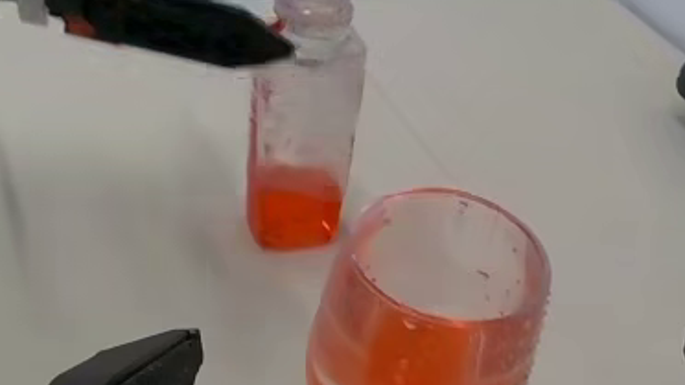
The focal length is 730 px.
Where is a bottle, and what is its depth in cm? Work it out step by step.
Location: (306, 98)
Opposite edges: (252, 102), (356, 119)
Span in the image = sqrt((356 - 252)^2 + (119 - 102)^2) = 105 px
True span: about 5.7 cm
Distance = focal length * true span / span in the image = 730 * 5.7 / 105 = 39.6 cm
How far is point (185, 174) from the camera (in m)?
0.478
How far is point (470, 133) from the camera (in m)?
0.580
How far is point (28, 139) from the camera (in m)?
0.479
